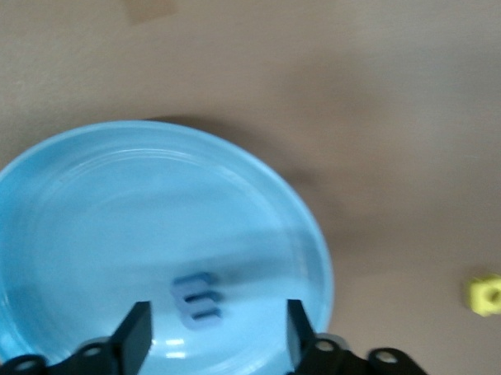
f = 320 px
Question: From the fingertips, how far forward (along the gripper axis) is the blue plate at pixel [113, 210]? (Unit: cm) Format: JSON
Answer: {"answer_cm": 1.9}

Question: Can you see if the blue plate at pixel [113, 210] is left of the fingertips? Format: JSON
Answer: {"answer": true}

